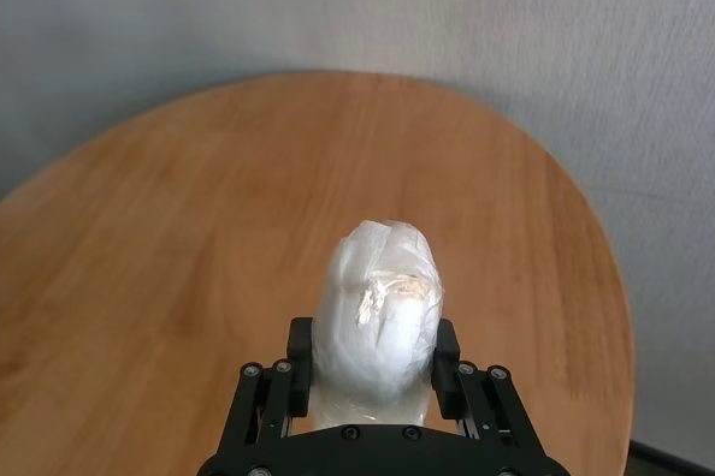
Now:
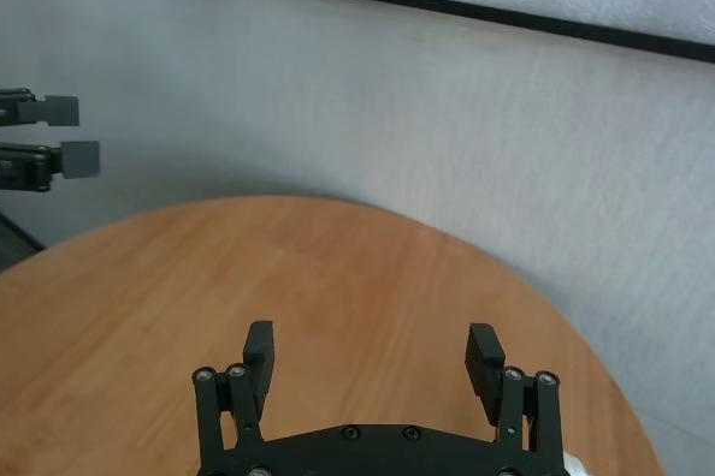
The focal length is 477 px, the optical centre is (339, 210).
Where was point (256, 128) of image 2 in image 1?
[177, 29]
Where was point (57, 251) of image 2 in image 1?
[14, 196]
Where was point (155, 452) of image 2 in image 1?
[130, 324]
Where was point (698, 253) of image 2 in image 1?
[612, 3]
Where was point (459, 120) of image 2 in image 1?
out of view
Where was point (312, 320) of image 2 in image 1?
[256, 184]
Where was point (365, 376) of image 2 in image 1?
[309, 216]
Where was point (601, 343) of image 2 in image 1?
[551, 134]
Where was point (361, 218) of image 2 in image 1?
[295, 84]
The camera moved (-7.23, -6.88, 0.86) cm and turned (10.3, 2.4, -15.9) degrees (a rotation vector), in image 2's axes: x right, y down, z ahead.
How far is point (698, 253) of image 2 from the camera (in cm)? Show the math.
In image 1: (612, 3)
Lens distortion: small
Without the rotation = (612, 3) rotated by (-10.3, -2.4, 15.9) degrees = (606, 174)
Disparity in x = 606 - 698 = -92 px
Pixels from centre = 606 - 339 = 267 px
Depth = (focal length * move right - pixels from centre * move ahead) / disparity = (477 * (-7.23) - 267 * 0.86) / (-92) = (-3448.71 - 229.62) / (-92) = -3678.33 / (-92) = 40.0 cm
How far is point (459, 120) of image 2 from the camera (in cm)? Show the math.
In image 1: out of view, so can't triangulate
Depth by eye: about 47.3 cm
